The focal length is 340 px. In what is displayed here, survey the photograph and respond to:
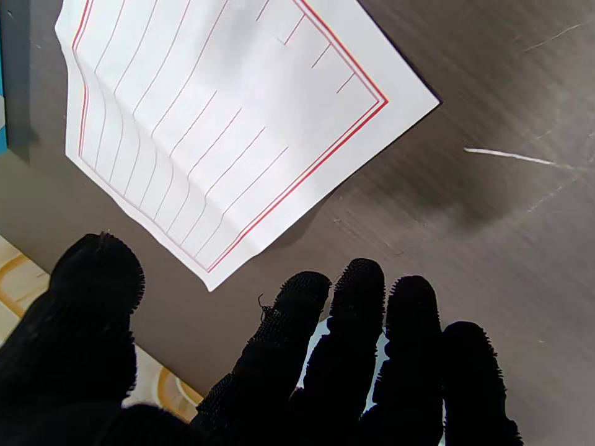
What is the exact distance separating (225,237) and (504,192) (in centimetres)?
18.6

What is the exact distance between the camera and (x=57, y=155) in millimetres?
307

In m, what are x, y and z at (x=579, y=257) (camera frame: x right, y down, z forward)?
(0.129, 0.016, 0.154)

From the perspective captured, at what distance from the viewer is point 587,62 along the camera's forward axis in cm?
11.7

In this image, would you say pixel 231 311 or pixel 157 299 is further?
pixel 157 299

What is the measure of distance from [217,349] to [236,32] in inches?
13.25

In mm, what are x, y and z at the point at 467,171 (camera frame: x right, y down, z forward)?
(77, -23, 155)

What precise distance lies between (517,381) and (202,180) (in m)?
0.245

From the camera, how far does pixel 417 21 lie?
132 millimetres

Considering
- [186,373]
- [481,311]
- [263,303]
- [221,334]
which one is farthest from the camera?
[186,373]

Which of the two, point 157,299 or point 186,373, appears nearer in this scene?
point 157,299

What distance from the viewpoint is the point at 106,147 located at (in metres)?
0.263

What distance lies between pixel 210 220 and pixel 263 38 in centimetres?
13.7

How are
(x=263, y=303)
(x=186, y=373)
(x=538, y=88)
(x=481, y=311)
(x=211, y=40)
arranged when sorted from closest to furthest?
1. (x=538, y=88)
2. (x=211, y=40)
3. (x=481, y=311)
4. (x=263, y=303)
5. (x=186, y=373)

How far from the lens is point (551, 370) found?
0.197 metres

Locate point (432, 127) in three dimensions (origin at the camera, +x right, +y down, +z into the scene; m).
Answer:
(0.059, -0.042, 0.151)

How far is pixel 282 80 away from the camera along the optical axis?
168mm

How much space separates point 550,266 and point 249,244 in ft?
0.597

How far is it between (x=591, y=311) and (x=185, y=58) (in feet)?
0.800

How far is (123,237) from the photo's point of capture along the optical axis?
340mm

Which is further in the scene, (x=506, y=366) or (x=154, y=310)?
(x=154, y=310)

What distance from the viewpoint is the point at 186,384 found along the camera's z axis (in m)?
0.497

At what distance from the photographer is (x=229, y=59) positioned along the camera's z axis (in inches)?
6.79
